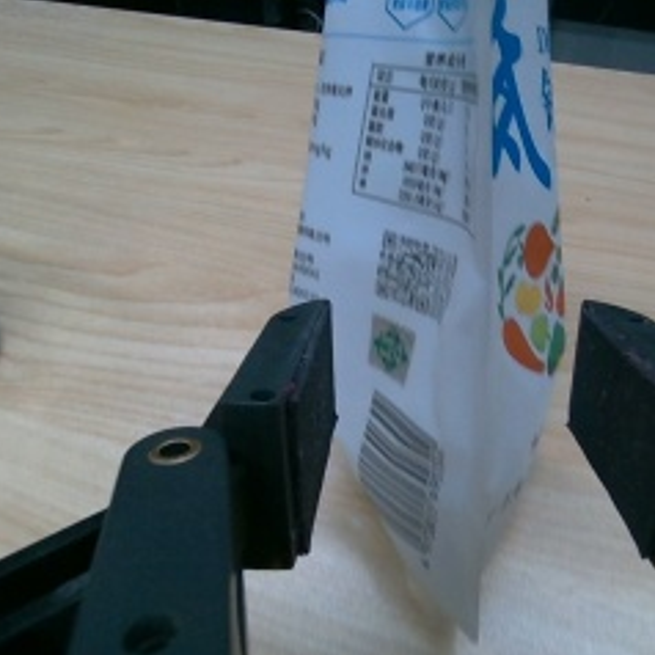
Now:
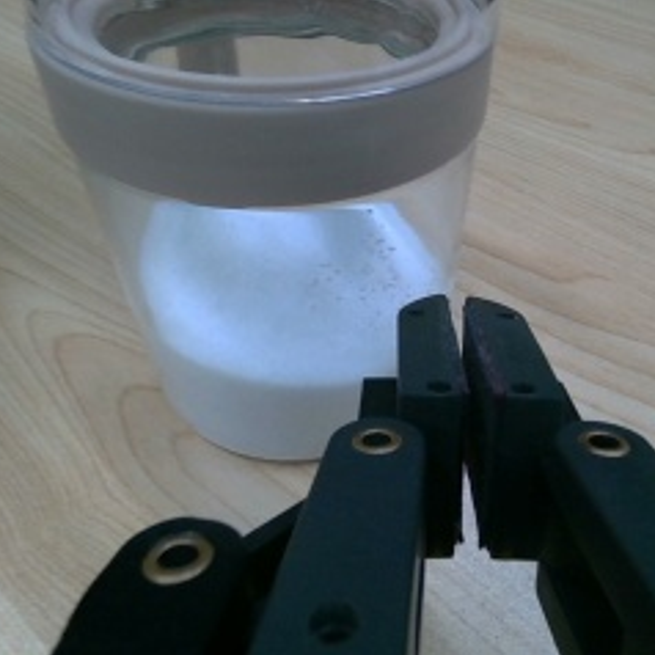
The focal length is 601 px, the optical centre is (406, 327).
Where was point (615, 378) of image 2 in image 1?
[149, 333]
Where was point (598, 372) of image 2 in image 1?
[137, 332]
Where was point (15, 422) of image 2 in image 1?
out of view
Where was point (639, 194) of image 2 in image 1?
[213, 196]
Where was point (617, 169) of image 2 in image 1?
[200, 181]
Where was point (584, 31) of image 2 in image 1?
[205, 76]
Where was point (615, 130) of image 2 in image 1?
[208, 151]
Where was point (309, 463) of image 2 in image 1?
out of view
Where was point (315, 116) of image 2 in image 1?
out of view
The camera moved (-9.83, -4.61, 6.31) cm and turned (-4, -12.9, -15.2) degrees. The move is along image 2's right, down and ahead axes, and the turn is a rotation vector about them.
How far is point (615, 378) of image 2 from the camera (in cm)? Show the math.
Match in image 1: (149, 333)
Lens distortion: small
Without the rotation = (149, 333) rotated by (4, 12.9, 15.2) degrees = (307, 246)
Disparity in x = 307 − 615 = -308 px
Pixels from centre = 307 − 406 = -99 px
Depth = (focal length × move right − pixels from centre × move ahead) ÷ disparity = (601 × (-9.83) − (-99) × 6.31) ÷ (-308) = (-5907.83 − (-624.69)) ÷ (-308) = -5283.14 ÷ (-308) = 17.2 cm
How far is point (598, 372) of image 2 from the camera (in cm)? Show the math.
Match in image 1: (137, 332)
Lens distortion: small
Without the rotation = (137, 332) rotated by (4, 12.9, 15.2) degrees = (297, 242)
Disparity in x = 297 − 598 = -301 px
Pixels from centre = 297 − 406 = -109 px
Depth = (focal length × move right − pixels from centre × move ahead) ÷ disparity = (601 × (-9.83) − (-109) × 6.31) ÷ (-301) = (-5907.83 − (-687.79)) ÷ (-301) = -5220.04 ÷ (-301) = 17.3 cm
